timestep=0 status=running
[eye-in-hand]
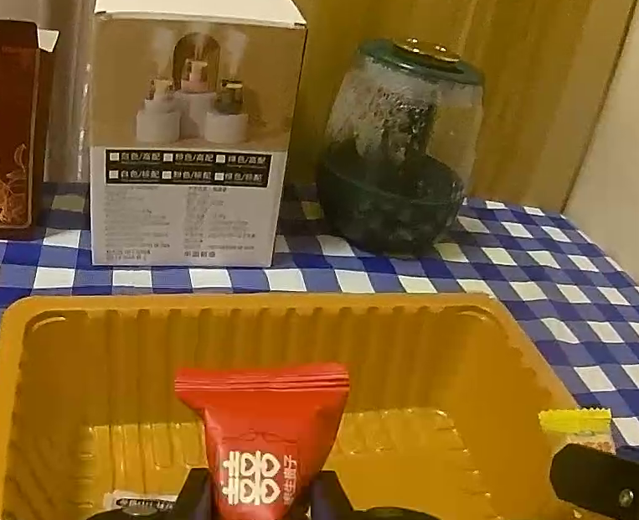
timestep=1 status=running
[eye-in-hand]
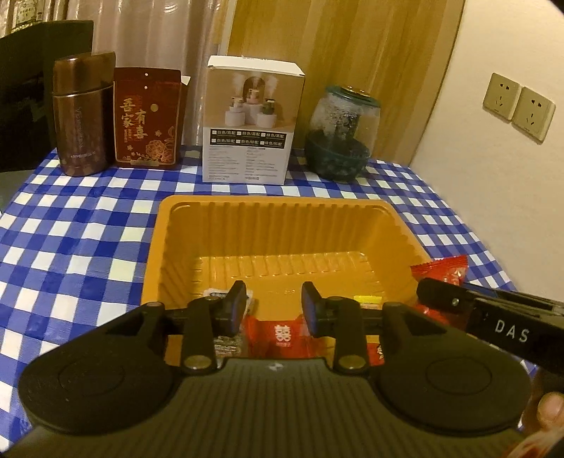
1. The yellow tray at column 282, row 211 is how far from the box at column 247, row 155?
Looks like 0.143 m.
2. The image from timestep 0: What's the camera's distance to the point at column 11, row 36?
About 0.353 m from the camera.
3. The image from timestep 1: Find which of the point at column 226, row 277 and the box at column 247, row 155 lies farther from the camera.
I'd go with the box at column 247, row 155.
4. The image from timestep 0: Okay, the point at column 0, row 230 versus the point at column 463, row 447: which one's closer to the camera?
Closer: the point at column 463, row 447
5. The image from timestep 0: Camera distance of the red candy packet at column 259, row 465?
Its depth is about 0.144 m.
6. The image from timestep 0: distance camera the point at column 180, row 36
That's 0.360 m.
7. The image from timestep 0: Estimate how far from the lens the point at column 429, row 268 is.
Somewhere near 0.522 m.
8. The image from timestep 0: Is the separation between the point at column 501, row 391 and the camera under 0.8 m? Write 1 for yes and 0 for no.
1
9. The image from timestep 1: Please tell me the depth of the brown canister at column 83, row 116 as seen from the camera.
It's about 0.294 m away.
